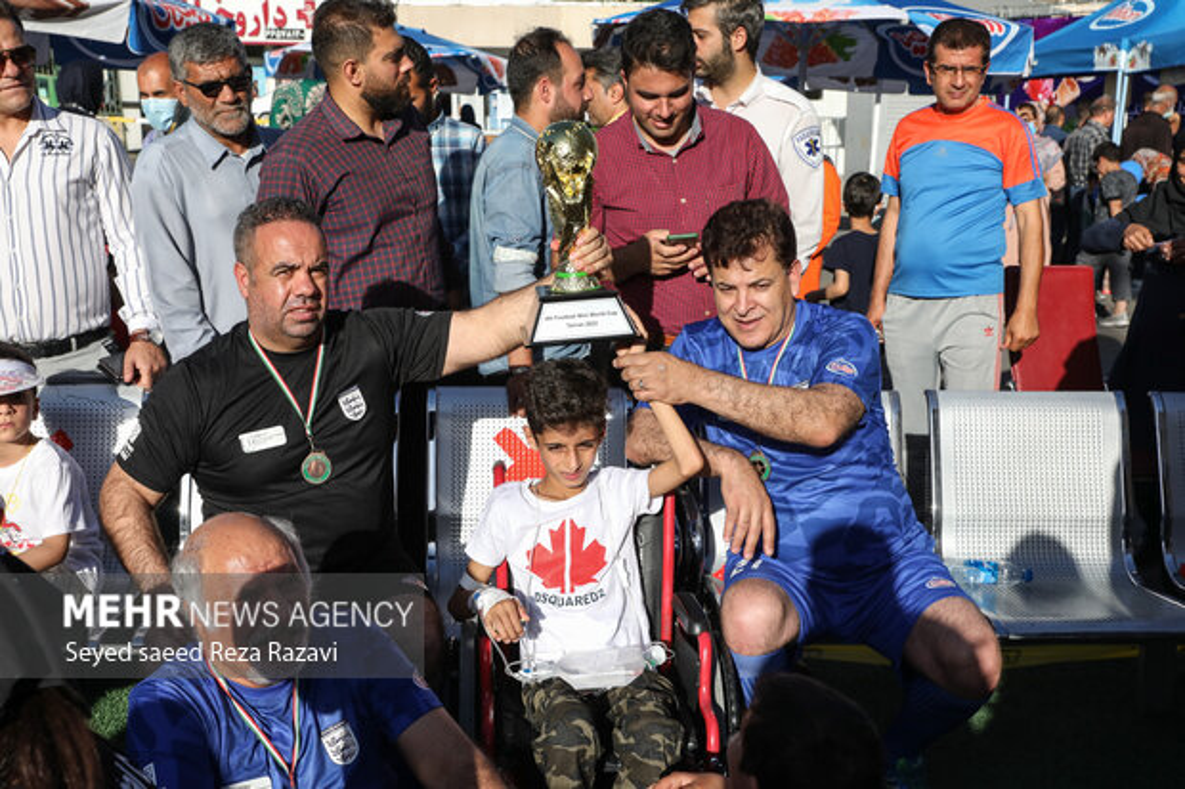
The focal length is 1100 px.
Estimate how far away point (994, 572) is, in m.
4.51
